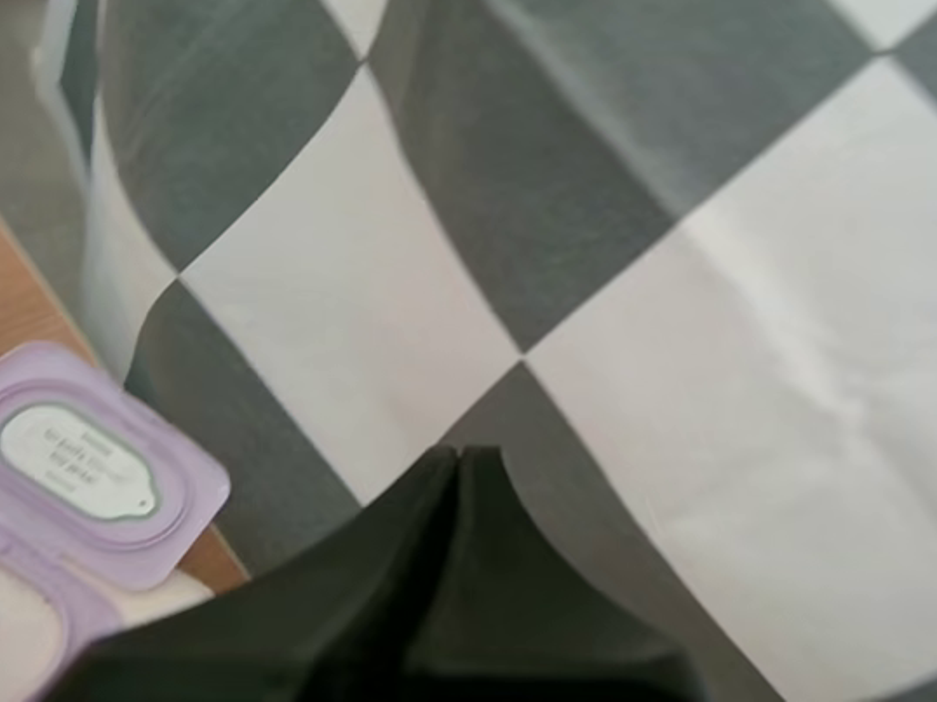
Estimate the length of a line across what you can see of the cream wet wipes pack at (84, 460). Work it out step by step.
Actual size ≈ 7.0 cm
Opposite edges: (31, 534), (130, 398)
Apparent size = √((130 − 31)² + (534 − 398)²) = 168 px
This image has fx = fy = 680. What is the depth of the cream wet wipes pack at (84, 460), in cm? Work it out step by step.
Depth = focal length × actual size / apparent size = 680 × 7.0 / 168 = 28.3 cm
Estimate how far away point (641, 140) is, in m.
0.222
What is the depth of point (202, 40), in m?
0.328
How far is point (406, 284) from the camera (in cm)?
29.4
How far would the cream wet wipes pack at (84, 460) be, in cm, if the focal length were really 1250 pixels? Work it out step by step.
Depth = focal length × actual size / apparent size = 1250 × 7.0 / 168 = 52.1 cm
